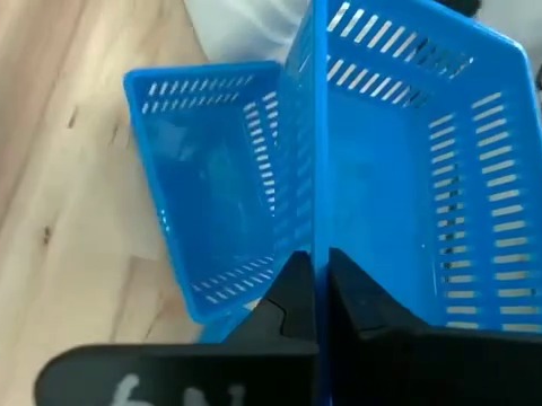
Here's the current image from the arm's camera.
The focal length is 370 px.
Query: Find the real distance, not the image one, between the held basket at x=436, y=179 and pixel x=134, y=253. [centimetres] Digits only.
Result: 20.1
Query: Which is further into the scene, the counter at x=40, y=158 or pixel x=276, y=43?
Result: pixel x=276, y=43
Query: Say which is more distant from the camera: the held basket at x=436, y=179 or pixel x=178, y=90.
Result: pixel x=178, y=90
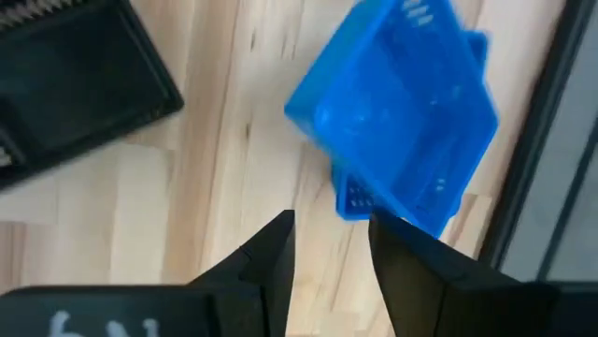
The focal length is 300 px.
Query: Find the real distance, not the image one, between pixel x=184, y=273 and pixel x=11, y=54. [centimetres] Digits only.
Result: 22.2
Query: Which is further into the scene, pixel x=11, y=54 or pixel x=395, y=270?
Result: pixel x=11, y=54
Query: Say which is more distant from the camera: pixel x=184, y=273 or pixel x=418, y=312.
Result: pixel x=184, y=273
